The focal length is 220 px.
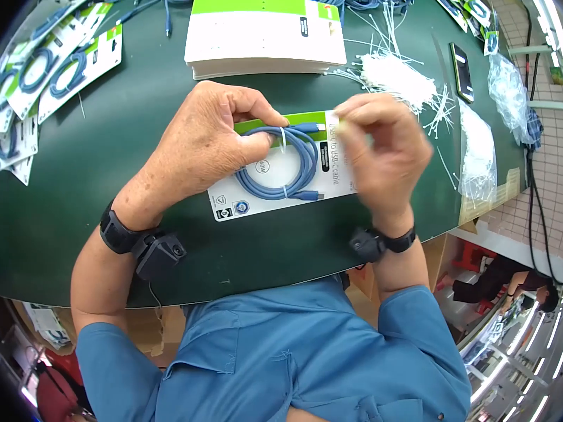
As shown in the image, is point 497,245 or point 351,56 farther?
point 497,245

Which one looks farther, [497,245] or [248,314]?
[497,245]

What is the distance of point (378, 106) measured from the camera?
0.142 metres

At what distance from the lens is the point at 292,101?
10.48 inches

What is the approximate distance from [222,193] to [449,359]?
1.086ft

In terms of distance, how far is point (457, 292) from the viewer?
1.507 m

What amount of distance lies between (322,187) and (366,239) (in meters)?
0.087

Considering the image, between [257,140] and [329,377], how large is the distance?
0.229m

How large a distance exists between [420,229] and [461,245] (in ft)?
6.296

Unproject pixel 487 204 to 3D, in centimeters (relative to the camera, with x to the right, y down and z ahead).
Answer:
(63.3, -1.6, 43.6)

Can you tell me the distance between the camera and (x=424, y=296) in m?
0.268

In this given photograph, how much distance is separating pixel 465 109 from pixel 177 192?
584 millimetres

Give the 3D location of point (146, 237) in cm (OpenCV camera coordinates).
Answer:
(-12.7, 2.5, 17.3)

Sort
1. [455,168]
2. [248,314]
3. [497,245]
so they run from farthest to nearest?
[497,245], [455,168], [248,314]

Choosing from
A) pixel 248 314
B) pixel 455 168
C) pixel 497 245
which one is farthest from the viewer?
pixel 497 245

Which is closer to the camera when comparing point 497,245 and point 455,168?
point 455,168

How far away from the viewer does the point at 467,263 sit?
56.65 inches

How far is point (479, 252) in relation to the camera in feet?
4.303

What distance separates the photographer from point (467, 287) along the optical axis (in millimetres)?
1533

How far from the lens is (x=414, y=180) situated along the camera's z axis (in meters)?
0.174

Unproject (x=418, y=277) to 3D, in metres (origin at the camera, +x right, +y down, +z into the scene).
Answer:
(0.226, 0.113, 0.295)

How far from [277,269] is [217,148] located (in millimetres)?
204

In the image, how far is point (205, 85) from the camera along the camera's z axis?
0.140m
